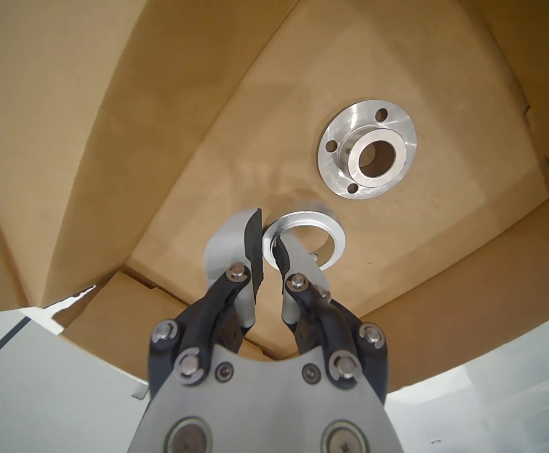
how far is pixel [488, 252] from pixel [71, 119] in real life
0.257 m

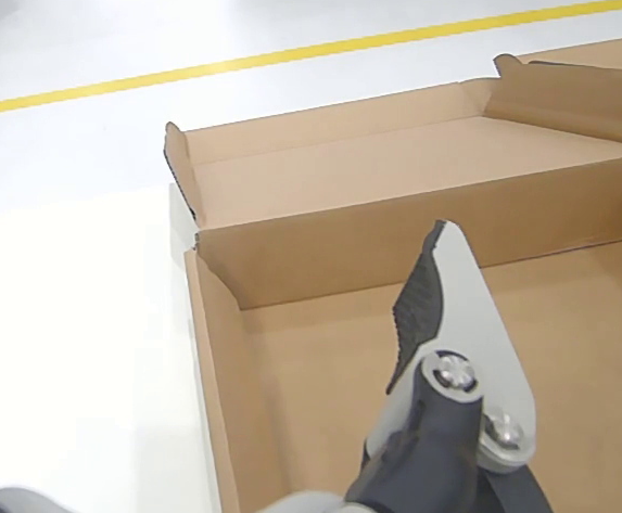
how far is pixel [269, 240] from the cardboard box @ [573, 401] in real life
0.191 m

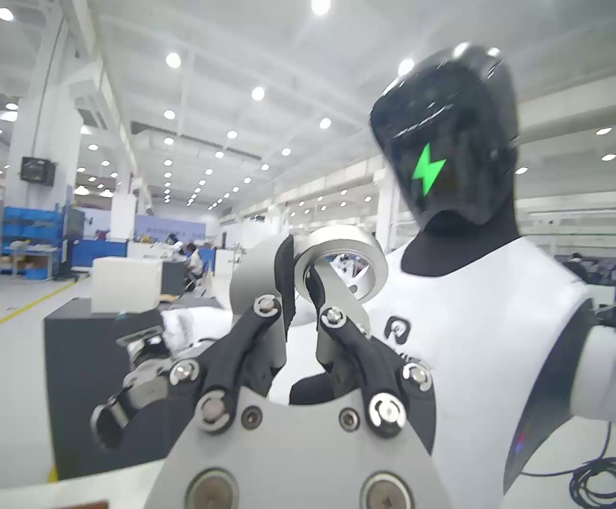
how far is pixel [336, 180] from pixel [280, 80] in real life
3.558 m

